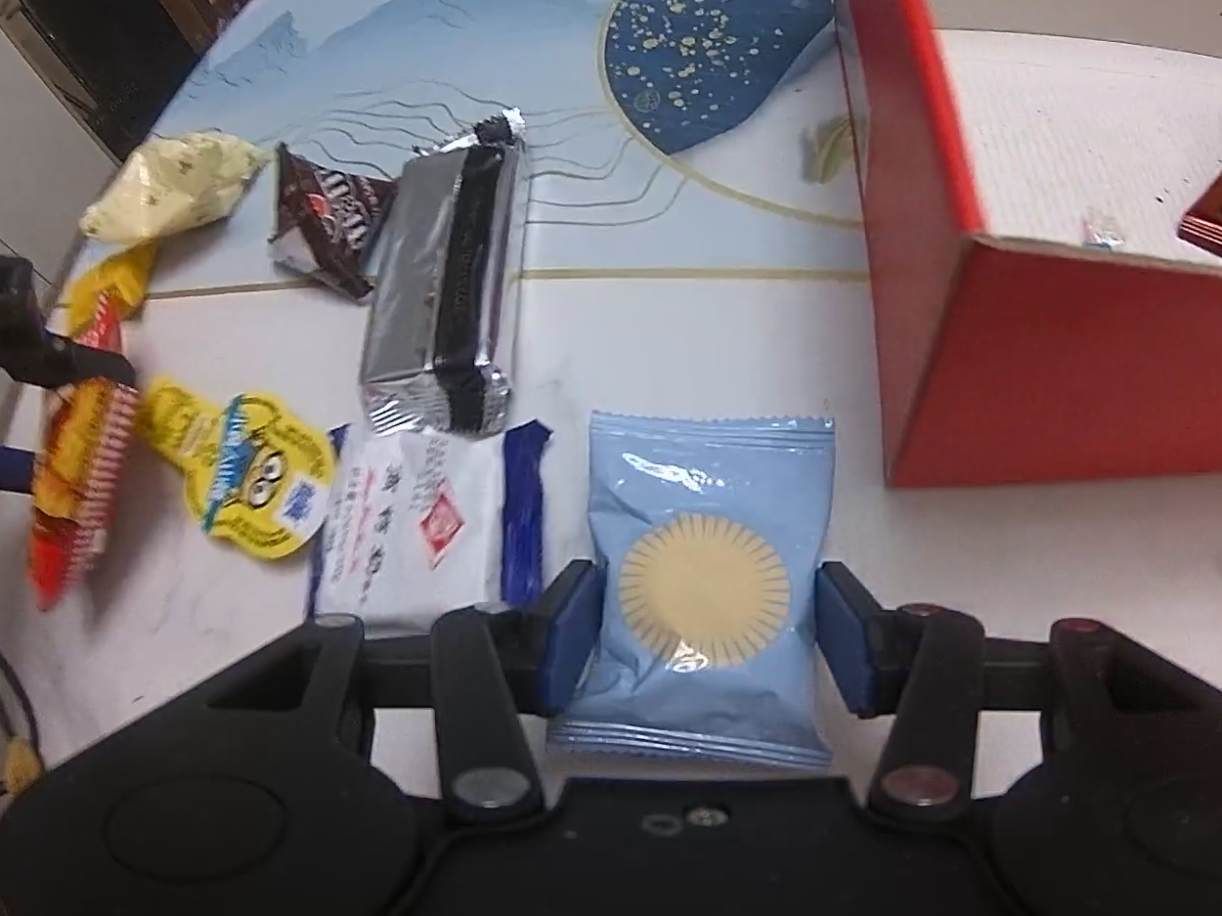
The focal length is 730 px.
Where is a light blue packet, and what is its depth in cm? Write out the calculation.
Location: (711, 525)
Edges: (690, 757), (699, 421)
Apparent size = sqrt((699 - 690)**2 + (757 - 421)**2) = 336 px
Real size ~ 6.5 cm
Distance = focal length * real size / apparent size = 730 * 6.5 / 336 = 14.1 cm
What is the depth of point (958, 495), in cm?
19.2
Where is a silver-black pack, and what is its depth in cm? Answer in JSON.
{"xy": [452, 271], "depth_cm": 21.9}
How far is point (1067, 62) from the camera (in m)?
0.259
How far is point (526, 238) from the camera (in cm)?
24.9
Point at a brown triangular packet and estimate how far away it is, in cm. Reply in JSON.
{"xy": [329, 212], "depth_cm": 23.0}
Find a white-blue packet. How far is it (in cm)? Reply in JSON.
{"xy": [422, 515], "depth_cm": 18.7}
